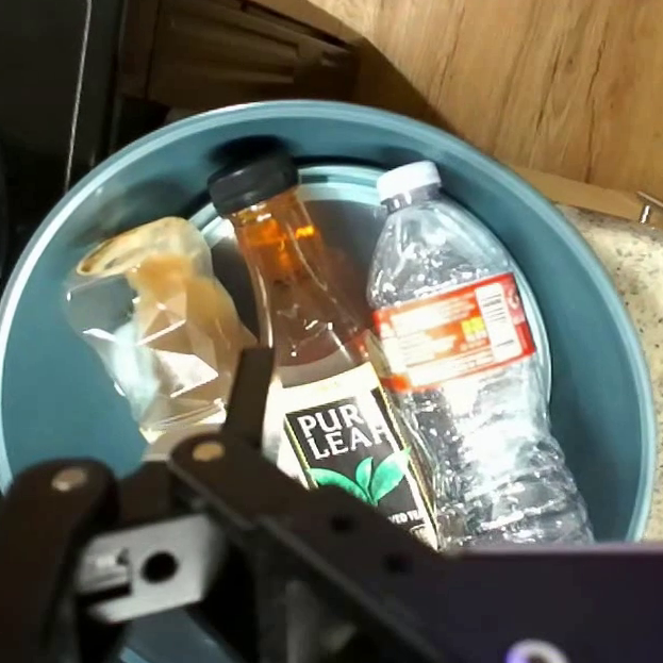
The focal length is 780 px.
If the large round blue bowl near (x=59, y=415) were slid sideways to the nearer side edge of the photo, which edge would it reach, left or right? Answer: left
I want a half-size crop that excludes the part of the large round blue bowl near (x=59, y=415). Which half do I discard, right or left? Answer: left
